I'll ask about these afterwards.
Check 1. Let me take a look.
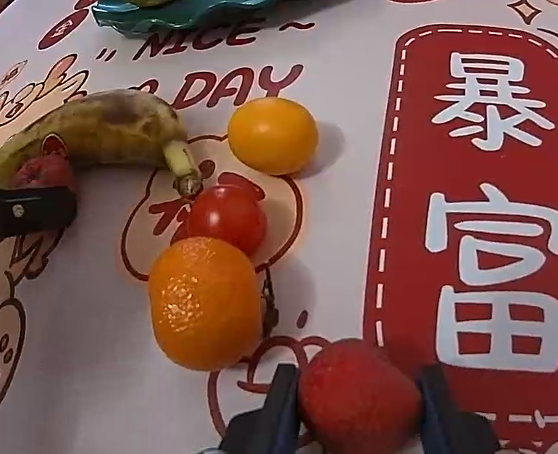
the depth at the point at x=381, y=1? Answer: 24.5 centimetres
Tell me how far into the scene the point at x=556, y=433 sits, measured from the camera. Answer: 10.0 centimetres
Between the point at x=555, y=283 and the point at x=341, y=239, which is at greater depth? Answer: The point at x=341, y=239
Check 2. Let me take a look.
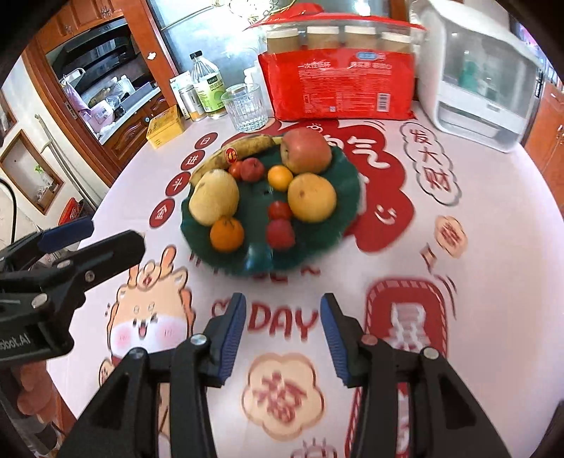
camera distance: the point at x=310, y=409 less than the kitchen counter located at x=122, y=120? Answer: Yes
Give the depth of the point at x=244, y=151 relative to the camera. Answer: 30.1 centimetres
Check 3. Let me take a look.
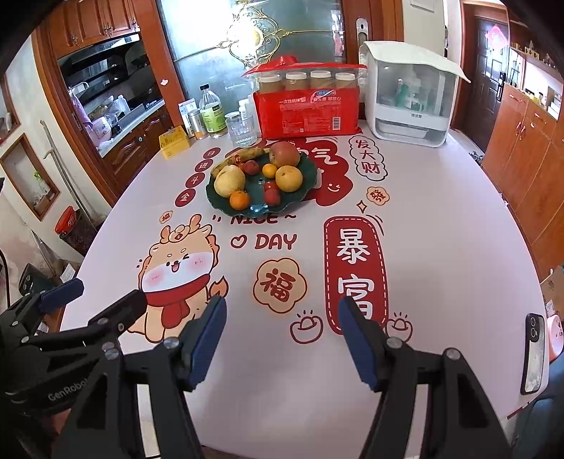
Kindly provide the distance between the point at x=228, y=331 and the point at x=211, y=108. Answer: 65.0 centimetres
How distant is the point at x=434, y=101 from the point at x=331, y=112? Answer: 30.4 centimetres
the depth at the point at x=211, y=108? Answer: 60.3 centimetres
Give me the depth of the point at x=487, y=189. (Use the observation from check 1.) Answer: 15.2 centimetres
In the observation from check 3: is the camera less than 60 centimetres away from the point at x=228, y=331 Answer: Yes
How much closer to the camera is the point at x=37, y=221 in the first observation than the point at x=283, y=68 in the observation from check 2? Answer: 11.3 centimetres
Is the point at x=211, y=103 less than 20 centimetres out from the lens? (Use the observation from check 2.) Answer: No
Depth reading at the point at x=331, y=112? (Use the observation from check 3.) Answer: 52.4 centimetres
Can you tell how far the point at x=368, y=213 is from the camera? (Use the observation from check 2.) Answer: 24.8 centimetres
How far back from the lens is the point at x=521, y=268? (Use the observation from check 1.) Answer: 13.2 centimetres
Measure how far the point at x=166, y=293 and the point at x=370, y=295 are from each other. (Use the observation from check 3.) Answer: 33.1 centimetres
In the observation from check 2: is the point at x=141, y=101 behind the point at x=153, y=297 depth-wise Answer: Yes
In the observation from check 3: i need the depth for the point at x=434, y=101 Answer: 41.1 centimetres
